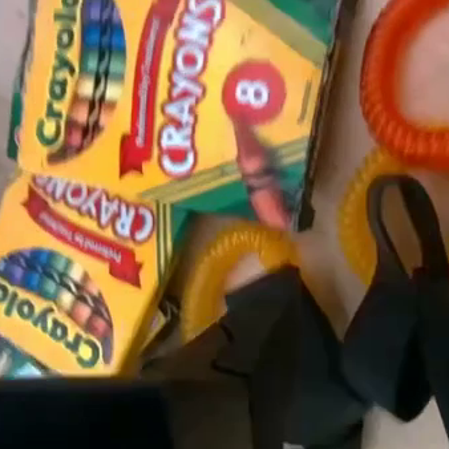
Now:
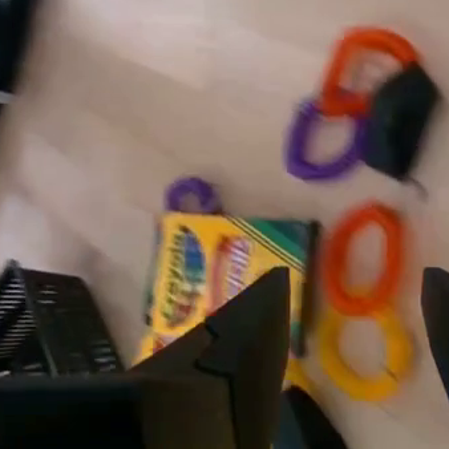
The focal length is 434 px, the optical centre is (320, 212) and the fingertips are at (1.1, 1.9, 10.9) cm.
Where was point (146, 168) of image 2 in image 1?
out of view
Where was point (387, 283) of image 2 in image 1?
out of view
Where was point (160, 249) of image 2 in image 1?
[36, 16]
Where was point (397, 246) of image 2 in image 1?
out of view
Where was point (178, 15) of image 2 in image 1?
out of view
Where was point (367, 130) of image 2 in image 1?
out of view
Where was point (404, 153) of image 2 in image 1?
out of view
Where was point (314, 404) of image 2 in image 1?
[316, 305]
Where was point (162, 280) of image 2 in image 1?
[40, 75]
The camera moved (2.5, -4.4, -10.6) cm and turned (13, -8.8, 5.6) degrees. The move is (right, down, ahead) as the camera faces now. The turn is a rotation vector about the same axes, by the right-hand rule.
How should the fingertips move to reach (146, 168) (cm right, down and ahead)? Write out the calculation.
In image 1: out of view, so can't triangulate
Depth by eye ≈ 30.7 cm
Right of the camera = (x - centre x) * depth / focal length = (146 - 320) * 30.7 / 434 = -12.3 cm
Down from the camera = (y - centre y) * depth / focal length = (168 - 212) * 30.7 / 434 = -3.1 cm
Offset = (right, down, depth) - fingertips = (-12.3, -3.1, 30.7) - (1.1, 1.9, 10.9) = (-13.4, -5.0, 19.8) cm
Would the fingertips close on that exact spot? no
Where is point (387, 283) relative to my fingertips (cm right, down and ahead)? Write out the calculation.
In image 1: out of view, so can't triangulate
Depth by eye ≈ 20.1 cm
Right of the camera = (x - centre x) * depth / focal length = (387 - 320) * 20.1 / 434 = 3.1 cm
Down from the camera = (y - centre y) * depth / focal length = (283 - 212) * 20.1 / 434 = 3.3 cm
Offset = (right, down, depth) - fingertips = (3.1, 3.3, 20.1) - (1.1, 1.9, 10.9) = (2.0, 1.4, 9.2) cm
Would the fingertips close on that exact spot? no
